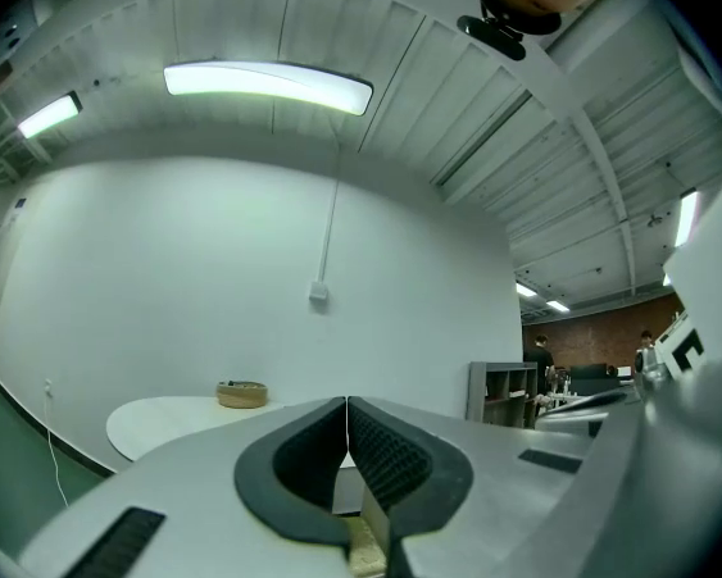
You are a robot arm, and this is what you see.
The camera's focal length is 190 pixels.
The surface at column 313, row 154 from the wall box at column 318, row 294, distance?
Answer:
About 1.12 metres
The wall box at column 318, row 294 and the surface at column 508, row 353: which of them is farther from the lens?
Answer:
The surface at column 508, row 353
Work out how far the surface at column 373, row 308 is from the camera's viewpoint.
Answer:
About 1.11 metres
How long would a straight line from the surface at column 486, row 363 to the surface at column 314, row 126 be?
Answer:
About 2.17 metres
